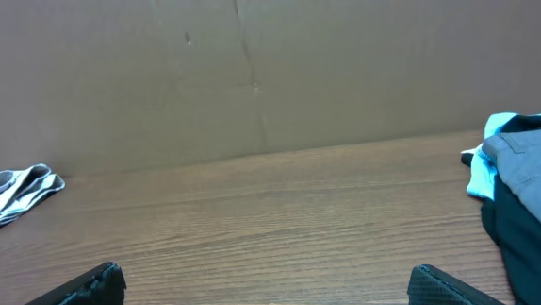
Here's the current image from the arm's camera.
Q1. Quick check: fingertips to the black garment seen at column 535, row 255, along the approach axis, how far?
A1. 14.6 centimeters forward.

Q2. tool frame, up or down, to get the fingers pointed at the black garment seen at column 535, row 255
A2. You'd move down.

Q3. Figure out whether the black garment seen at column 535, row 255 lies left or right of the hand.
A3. Pretty sure it's right.

